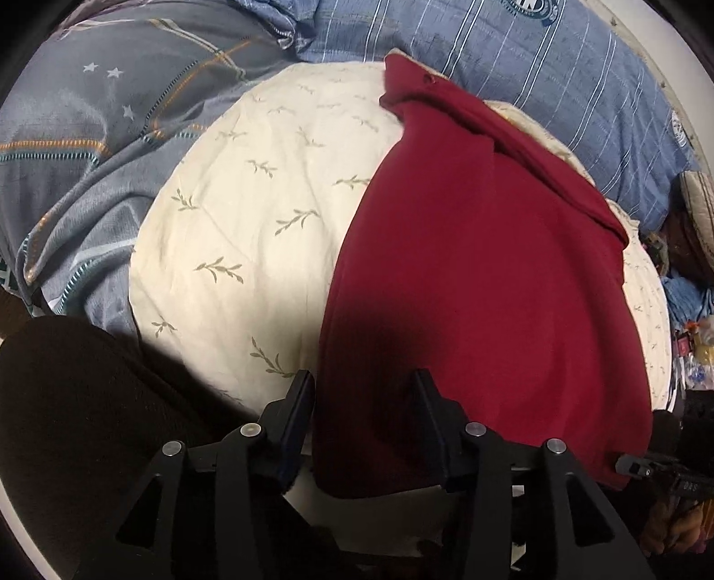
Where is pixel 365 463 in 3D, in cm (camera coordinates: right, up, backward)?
(0.3, -7.2, -10.2)

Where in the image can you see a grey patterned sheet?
(109, 132)

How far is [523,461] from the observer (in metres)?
0.06

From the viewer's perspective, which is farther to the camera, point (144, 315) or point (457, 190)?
point (457, 190)

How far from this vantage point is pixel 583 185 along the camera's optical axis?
10.18 inches

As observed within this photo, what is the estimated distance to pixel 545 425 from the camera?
11.9cm

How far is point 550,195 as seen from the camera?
214 millimetres

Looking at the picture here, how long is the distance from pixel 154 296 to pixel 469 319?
0.479ft

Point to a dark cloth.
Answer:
[78,403]

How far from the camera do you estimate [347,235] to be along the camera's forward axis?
0.13 m

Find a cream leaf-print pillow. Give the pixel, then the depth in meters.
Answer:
(249, 214), 0.119 meters

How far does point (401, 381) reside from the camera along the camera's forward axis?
0.11m

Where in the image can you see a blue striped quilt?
[540, 87]

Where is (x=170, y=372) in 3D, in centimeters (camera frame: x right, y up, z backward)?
(-9.0, -3.8, -10.9)

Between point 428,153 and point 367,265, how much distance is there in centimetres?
10.4

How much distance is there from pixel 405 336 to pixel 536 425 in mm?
94

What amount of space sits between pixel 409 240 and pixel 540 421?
4.89 inches

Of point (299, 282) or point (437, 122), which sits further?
point (437, 122)

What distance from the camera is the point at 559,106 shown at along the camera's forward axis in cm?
35.8

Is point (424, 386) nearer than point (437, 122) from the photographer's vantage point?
Yes

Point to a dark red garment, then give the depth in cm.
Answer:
(472, 268), 14.0 cm

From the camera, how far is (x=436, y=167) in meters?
0.16
